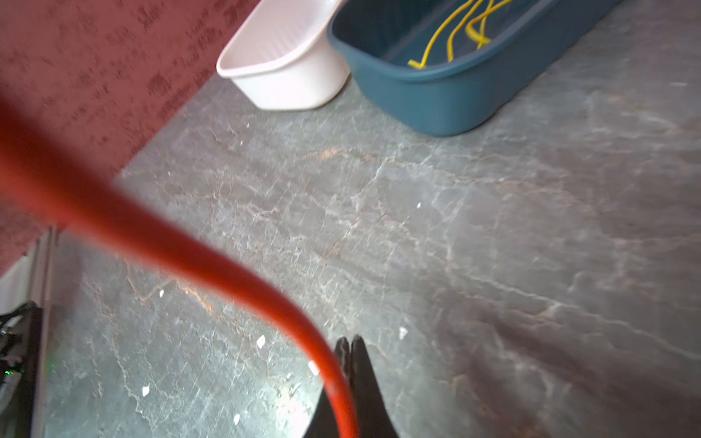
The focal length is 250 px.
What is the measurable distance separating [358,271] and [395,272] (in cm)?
2.6

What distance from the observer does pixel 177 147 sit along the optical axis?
39.4 centimetres

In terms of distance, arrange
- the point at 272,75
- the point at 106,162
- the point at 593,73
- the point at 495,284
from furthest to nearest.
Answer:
1. the point at 106,162
2. the point at 272,75
3. the point at 593,73
4. the point at 495,284

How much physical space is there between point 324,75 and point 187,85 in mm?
426

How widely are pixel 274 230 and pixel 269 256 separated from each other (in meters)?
0.023

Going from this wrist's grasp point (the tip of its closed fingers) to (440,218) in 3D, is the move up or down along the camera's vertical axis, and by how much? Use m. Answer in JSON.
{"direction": "up", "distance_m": 0.047}

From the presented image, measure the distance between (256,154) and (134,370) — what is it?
0.738ft

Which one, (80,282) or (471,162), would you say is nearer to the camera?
(471,162)

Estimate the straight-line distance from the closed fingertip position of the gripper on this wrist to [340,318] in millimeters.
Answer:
71

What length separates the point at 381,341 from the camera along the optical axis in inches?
5.82

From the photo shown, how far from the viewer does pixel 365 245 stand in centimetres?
18.1

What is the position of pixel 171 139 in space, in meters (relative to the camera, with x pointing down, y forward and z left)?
(-0.117, 0.423, 0.301)

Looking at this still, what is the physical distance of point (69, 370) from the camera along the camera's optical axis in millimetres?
253

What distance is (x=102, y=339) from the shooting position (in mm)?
255

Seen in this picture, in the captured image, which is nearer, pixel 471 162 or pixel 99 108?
pixel 471 162

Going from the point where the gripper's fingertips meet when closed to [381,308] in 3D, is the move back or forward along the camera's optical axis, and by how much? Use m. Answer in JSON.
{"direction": "forward", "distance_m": 0.062}

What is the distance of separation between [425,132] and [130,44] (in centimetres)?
55.2

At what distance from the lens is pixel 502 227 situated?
149mm

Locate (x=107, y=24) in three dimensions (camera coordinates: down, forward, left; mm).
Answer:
(-292, 408, 396)

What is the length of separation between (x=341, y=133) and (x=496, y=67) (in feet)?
0.461

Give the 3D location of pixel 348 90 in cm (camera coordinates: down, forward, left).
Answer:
(-12.8, 27.6, -0.2)

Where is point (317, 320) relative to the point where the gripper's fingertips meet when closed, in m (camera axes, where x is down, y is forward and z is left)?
(0.019, 0.076, 0.019)

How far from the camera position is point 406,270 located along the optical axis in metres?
0.161

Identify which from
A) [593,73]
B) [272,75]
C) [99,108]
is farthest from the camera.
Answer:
[99,108]

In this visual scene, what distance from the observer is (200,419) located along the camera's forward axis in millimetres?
172

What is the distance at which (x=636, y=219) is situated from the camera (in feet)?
0.411

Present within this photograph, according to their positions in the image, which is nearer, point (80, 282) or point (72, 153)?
point (80, 282)
